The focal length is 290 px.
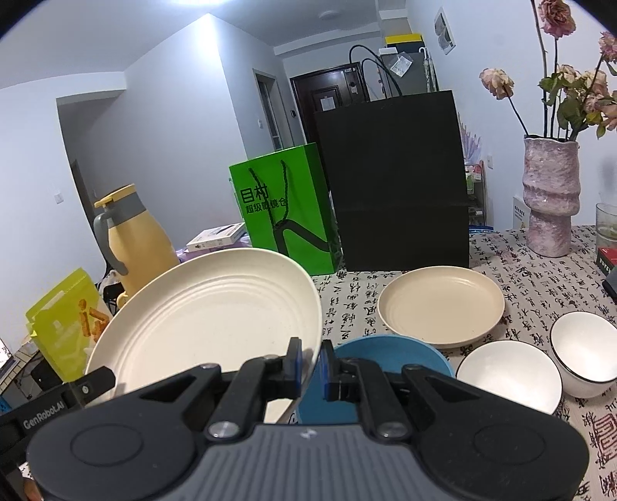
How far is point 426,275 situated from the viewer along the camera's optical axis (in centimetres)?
48.5

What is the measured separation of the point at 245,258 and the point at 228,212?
300.0 centimetres

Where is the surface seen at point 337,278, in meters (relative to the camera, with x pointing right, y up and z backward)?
(0.058, -0.001, -0.595)

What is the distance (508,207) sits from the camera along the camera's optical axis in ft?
4.53

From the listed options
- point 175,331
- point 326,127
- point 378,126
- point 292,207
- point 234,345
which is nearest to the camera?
point 234,345

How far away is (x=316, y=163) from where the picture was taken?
554mm

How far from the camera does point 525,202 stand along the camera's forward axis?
0.46 metres

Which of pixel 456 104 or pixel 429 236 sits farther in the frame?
pixel 456 104

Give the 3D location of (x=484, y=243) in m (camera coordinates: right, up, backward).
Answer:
(0.404, 0.081, -0.573)

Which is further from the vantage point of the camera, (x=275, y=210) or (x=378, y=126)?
(x=275, y=210)

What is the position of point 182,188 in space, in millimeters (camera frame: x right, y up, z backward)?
(-1463, 1044, -2974)

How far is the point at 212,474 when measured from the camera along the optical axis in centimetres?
3.9

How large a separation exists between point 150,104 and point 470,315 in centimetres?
364.4

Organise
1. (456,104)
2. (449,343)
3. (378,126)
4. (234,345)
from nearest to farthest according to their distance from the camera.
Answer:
(234,345), (449,343), (378,126), (456,104)

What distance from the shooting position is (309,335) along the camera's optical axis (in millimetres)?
156

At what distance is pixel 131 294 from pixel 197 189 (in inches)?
109.84

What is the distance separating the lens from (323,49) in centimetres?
364.0

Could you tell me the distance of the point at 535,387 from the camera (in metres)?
0.21

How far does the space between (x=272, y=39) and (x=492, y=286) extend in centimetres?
471.1

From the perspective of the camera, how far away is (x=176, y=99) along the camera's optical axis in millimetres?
2448

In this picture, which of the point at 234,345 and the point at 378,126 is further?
the point at 378,126

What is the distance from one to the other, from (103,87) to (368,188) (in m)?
3.67

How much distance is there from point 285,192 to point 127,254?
337mm
